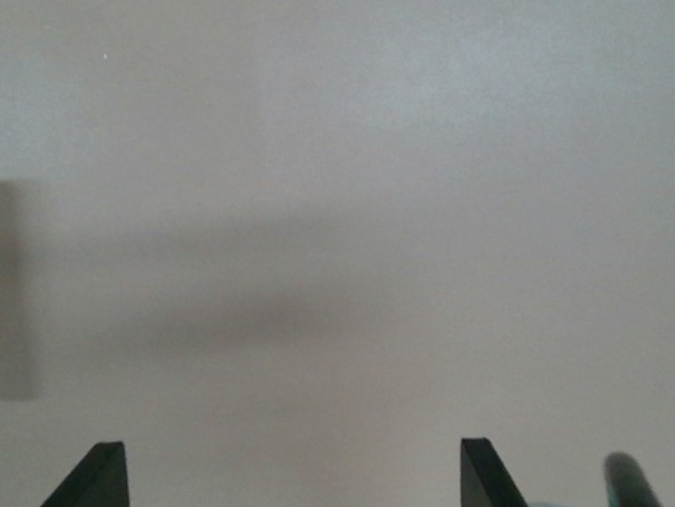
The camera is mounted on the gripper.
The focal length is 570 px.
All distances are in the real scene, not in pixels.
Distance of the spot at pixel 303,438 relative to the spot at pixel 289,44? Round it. 43 centimetres
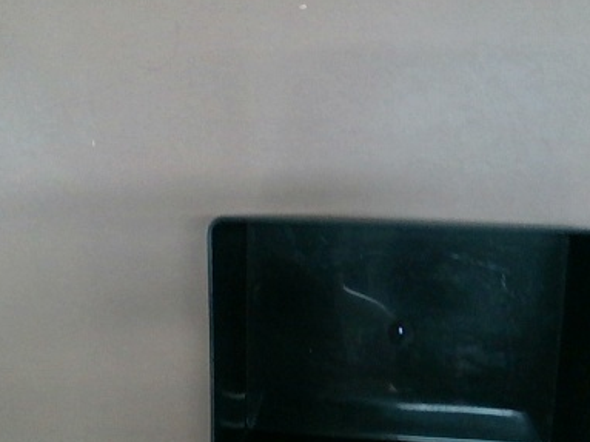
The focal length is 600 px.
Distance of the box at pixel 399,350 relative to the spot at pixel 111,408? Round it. 31 centimetres
